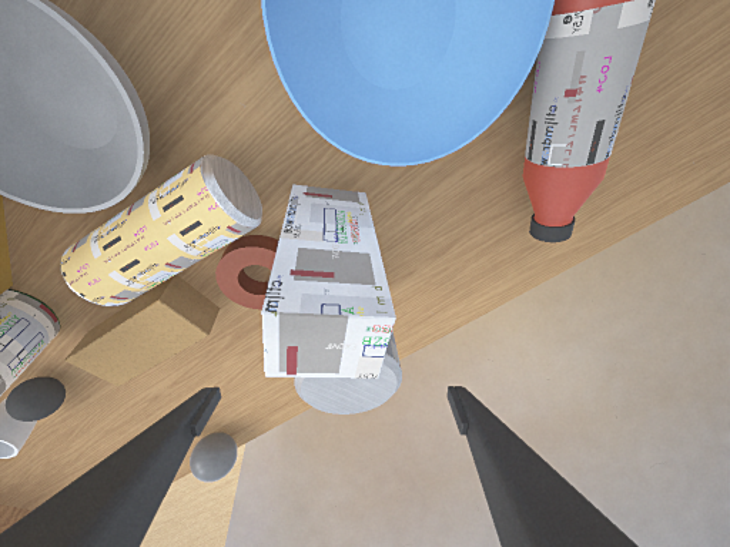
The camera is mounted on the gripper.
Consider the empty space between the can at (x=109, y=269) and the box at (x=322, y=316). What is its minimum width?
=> 19 mm
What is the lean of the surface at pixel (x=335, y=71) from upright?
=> 61 degrees
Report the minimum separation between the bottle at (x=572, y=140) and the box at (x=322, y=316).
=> 114 mm
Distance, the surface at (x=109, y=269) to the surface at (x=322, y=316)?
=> 169 mm
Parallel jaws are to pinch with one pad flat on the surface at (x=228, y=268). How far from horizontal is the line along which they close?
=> 90 degrees
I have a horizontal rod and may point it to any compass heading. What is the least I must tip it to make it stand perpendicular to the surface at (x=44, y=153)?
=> 56 degrees
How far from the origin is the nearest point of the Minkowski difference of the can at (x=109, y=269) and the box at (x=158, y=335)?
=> 9 mm
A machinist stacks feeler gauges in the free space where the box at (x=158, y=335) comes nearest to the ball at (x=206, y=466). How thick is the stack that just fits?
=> 147 mm
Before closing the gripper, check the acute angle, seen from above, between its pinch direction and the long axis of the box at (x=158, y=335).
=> 32 degrees
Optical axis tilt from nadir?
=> 37 degrees
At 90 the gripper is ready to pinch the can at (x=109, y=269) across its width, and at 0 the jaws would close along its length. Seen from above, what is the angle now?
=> 29 degrees
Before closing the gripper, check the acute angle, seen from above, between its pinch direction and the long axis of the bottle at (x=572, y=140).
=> 79 degrees
